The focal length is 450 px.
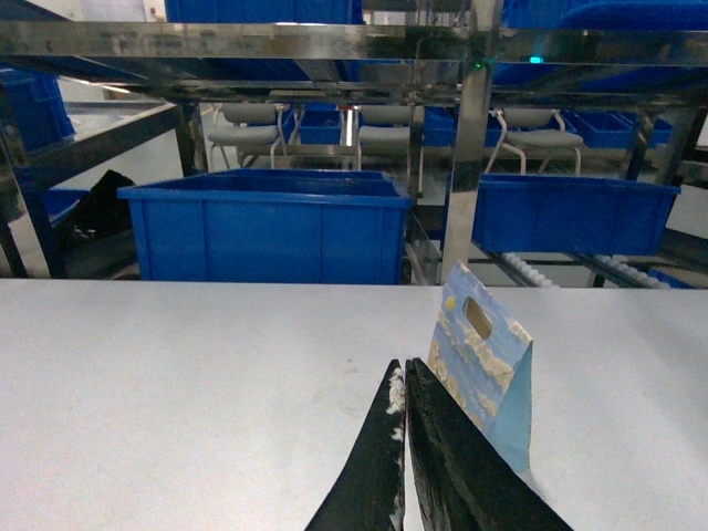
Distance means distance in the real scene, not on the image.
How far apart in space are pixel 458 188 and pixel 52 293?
1.985ft

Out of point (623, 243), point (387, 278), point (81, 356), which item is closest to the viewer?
point (81, 356)

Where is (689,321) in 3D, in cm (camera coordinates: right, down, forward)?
(44.4, 6.6, 60.6)

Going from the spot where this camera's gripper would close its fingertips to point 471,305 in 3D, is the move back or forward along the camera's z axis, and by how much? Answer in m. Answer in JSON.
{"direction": "forward", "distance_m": 0.287}

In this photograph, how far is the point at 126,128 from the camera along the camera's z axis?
101.0 centimetres

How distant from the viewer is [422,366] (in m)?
0.102

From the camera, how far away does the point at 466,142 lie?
0.590 meters

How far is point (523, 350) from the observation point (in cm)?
31.5

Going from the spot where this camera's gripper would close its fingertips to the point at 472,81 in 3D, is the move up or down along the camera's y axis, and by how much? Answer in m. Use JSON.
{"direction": "up", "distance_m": 0.260}

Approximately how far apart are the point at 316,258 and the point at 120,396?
0.360 meters

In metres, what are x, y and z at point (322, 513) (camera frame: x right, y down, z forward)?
(-0.006, 0.033, 0.061)

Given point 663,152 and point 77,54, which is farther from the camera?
point 663,152

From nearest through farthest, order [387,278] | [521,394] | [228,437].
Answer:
[521,394] < [228,437] < [387,278]

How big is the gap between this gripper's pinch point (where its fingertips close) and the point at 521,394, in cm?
27.0

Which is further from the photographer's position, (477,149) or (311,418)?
(477,149)

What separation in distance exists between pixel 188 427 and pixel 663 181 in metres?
1.374

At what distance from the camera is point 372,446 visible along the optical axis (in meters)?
0.072

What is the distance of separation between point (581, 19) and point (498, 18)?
4.30 inches

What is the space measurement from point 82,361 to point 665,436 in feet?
2.068

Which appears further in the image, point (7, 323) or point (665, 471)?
point (7, 323)

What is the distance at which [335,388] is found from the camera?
0.484 m

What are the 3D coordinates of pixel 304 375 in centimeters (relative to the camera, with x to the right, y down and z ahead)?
(-6.8, 11.5, 50.2)

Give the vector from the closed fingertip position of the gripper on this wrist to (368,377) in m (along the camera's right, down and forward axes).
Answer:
(-0.004, 0.095, 0.399)

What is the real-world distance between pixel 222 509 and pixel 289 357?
0.643ft

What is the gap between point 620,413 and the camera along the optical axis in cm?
45.7

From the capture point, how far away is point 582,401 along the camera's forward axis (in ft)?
1.550

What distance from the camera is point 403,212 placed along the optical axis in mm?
718
